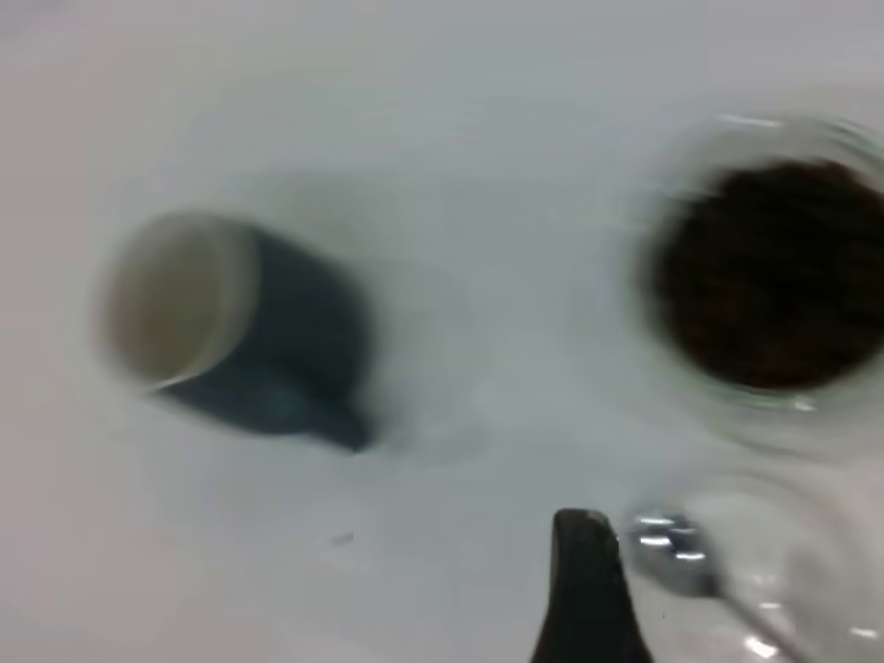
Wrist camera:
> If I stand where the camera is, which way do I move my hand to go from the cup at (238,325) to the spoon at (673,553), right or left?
Right
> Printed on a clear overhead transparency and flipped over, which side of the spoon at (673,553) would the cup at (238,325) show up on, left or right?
Right
